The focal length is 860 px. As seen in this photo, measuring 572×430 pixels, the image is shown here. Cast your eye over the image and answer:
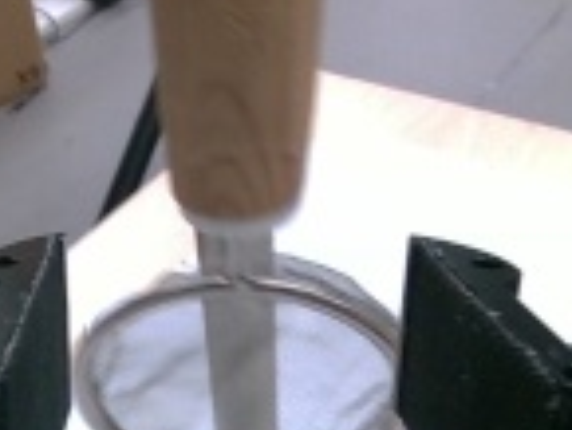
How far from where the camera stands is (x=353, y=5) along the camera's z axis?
2393mm

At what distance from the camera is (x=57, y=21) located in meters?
2.23

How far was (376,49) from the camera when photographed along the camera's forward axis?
218.1 cm

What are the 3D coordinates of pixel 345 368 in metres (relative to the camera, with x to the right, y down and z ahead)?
(0.011, 0.031, 0.175)

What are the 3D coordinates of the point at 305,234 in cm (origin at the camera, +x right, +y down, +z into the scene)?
(1.1, 1.3, 57.0)

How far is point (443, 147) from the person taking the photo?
2.216 ft

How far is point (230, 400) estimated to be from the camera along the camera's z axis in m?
0.18

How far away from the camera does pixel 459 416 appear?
0.10 metres

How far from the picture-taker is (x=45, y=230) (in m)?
1.59

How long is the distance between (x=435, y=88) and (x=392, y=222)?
4.898 feet

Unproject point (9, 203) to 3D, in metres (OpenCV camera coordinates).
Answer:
(-0.554, -0.025, 1.662)

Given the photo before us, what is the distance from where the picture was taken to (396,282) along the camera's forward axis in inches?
21.09

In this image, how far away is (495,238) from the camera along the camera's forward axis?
0.57 metres
